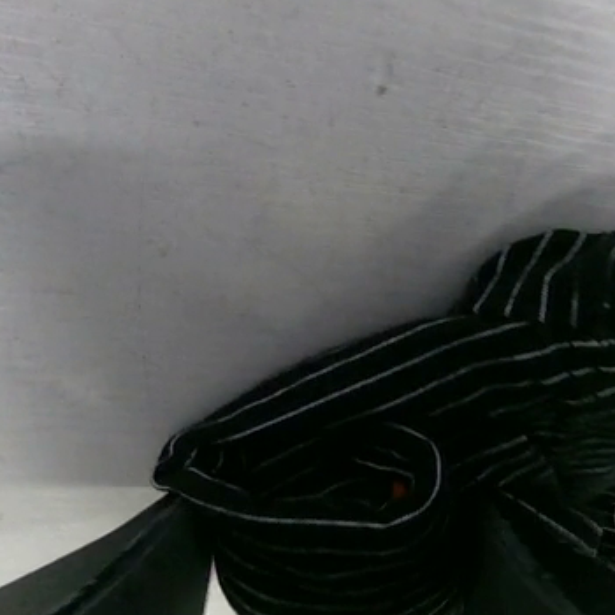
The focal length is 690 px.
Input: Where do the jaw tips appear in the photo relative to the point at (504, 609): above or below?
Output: above
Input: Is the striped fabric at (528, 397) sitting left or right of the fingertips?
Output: right
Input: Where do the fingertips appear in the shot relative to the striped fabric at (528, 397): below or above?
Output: below
